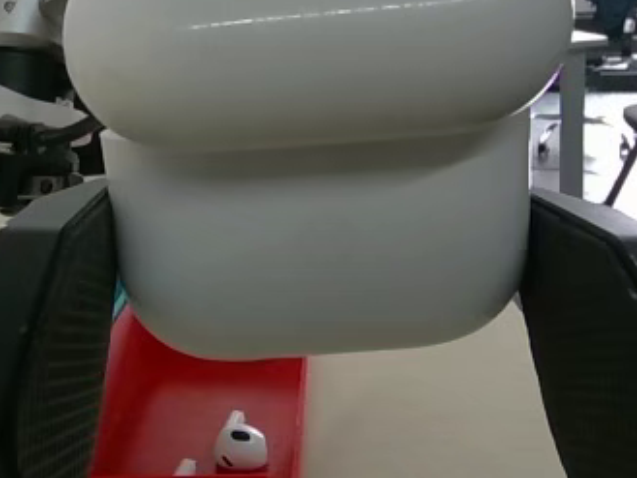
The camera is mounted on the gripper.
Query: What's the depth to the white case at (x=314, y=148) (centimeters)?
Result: 8.5 cm
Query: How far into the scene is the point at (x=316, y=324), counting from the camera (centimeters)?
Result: 9.2 cm
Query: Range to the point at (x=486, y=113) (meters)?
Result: 0.080 m
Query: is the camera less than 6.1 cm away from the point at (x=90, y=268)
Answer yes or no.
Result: no
